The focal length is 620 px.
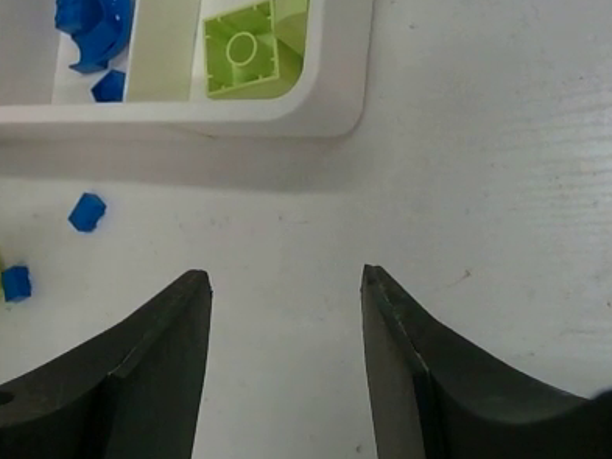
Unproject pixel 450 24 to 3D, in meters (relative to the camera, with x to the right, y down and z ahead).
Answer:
(0.052, -0.074, 0.218)

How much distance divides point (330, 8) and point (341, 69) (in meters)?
0.02

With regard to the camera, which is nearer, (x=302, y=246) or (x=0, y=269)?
(x=302, y=246)

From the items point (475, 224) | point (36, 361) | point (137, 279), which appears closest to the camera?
point (475, 224)

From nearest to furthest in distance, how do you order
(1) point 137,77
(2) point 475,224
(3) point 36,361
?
(2) point 475,224 → (1) point 137,77 → (3) point 36,361

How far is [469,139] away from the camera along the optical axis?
8.35 inches

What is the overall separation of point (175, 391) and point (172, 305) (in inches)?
0.68

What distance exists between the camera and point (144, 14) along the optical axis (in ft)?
0.76

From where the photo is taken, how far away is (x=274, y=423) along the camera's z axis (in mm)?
237

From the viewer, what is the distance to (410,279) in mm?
218

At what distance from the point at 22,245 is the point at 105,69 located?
3.91 inches

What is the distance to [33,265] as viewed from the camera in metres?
0.30

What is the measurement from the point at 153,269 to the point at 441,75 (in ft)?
0.48

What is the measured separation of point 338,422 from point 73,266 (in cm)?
14.9

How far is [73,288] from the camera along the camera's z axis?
29.1 centimetres

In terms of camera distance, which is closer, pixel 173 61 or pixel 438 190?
pixel 438 190

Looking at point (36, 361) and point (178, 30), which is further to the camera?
point (36, 361)

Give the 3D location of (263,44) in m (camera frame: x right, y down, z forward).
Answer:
(-0.016, -0.070, 0.228)

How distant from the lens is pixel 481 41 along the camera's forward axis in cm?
21.2

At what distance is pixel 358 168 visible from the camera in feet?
0.76

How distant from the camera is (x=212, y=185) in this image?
25.9 centimetres

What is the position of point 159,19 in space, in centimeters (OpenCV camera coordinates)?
(-5.8, -8.3, 24.0)
